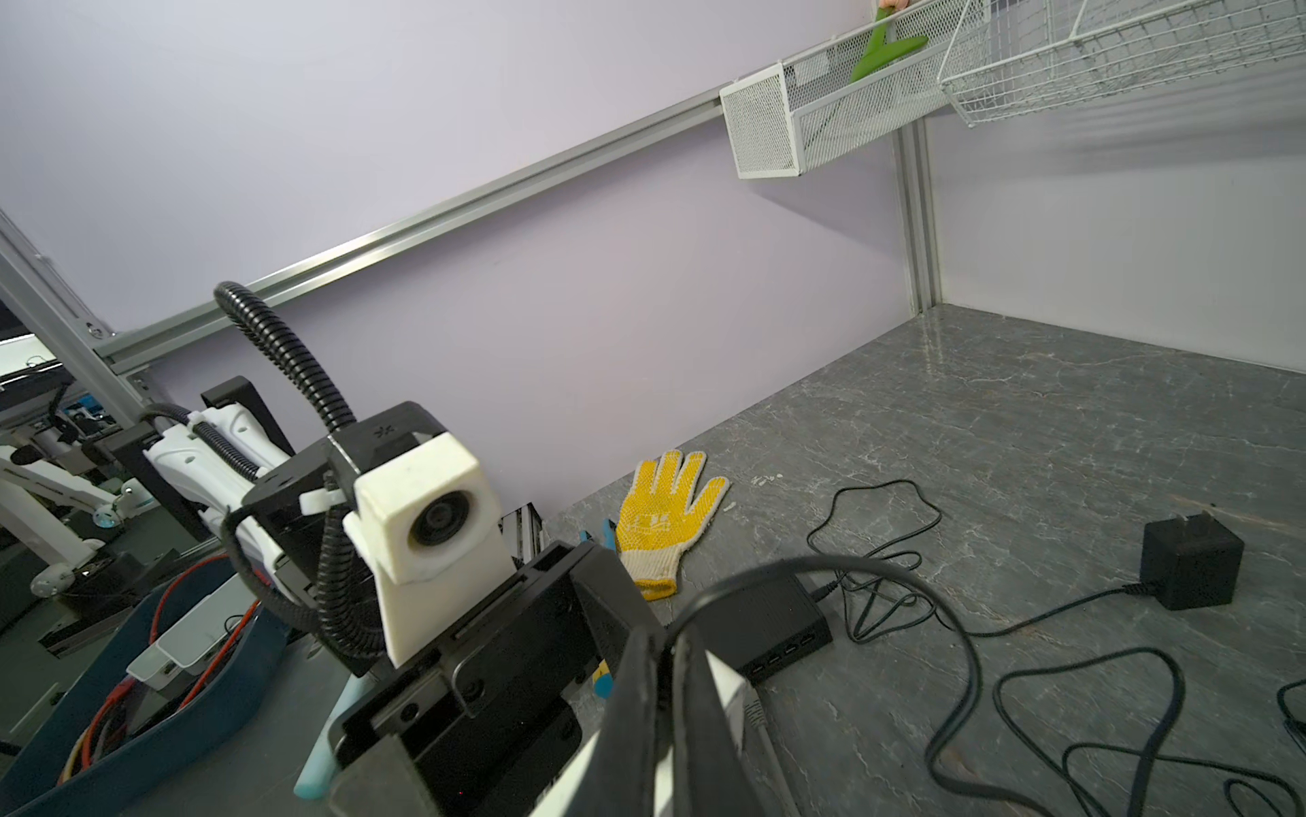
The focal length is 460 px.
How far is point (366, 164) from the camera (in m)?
0.51
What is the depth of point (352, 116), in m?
0.49
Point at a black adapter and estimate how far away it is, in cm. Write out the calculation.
Position in the image: (1190, 549)
Edges: (1186, 518), (1197, 607)
Span in pixels = sqrt((1197 - 1186)^2 + (607 - 518)^2) = 90 px
Physical span ≈ 5.3 cm
Distance from the camera = focal length * physical span / span in pixels = 460 * 5.3 / 90 = 27.1 cm
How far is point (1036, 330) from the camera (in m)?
0.59
